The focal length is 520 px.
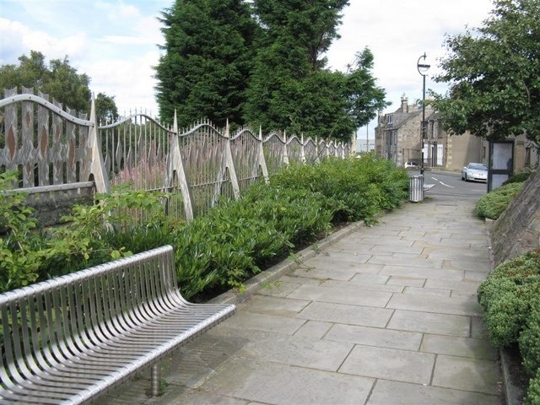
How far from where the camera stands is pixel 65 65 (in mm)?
33531

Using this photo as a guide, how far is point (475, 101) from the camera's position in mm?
15172

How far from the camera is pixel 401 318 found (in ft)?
16.6

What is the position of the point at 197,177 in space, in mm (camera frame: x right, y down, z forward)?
(-1181, -403, 8453)

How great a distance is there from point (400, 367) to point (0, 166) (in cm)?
370

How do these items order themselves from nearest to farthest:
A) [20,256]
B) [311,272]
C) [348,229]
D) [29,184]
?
1. [20,256]
2. [29,184]
3. [311,272]
4. [348,229]

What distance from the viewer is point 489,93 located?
15.2 m

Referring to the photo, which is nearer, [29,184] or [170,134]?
[29,184]

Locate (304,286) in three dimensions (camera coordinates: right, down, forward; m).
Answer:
(0.41, 1.00, 6.24)

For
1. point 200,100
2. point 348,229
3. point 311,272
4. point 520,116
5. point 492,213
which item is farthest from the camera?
point 200,100

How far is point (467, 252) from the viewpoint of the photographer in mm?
8625

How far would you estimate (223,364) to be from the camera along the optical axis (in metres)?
3.92

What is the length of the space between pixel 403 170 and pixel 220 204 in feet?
38.3

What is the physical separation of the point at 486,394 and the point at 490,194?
11.5m

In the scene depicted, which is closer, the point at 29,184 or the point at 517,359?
the point at 517,359

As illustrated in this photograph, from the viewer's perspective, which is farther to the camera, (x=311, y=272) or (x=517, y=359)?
(x=311, y=272)

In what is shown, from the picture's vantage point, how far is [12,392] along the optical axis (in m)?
2.46

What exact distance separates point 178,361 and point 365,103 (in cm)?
1984

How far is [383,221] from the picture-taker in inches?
500

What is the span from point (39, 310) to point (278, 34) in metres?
21.0

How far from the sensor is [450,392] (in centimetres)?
349

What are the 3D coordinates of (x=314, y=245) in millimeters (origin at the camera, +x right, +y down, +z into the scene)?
(704, 677, 8297)

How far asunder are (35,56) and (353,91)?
22.0 meters
